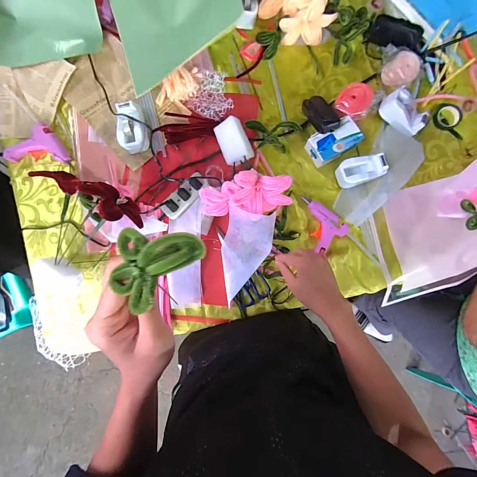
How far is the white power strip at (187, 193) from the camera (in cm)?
57.3
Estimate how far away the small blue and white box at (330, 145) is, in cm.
59.6
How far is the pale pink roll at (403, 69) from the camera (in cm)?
59.3
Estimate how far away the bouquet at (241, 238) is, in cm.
53.4
